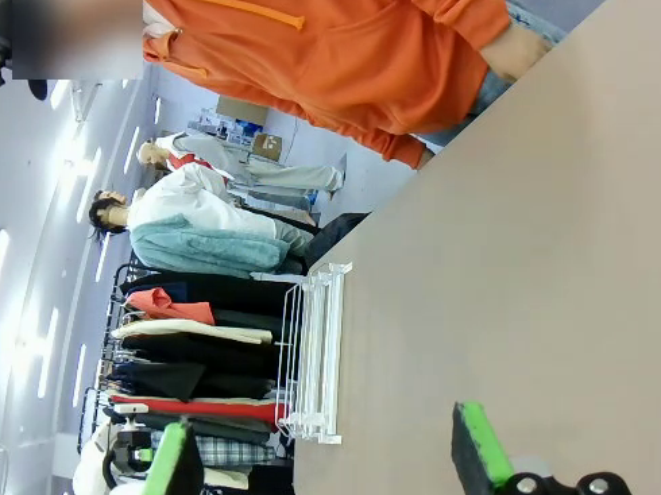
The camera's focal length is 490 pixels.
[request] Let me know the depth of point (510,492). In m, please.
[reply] Point (510,492) sits about 0.101 m away.
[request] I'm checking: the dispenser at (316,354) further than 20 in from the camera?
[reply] yes
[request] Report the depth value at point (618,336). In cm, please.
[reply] Somewhere near 38.6 cm.
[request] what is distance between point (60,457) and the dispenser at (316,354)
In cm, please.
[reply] The distance is about 426.7 cm.
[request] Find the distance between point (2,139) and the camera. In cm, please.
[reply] 287.5 cm.
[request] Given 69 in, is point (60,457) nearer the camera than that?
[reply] no
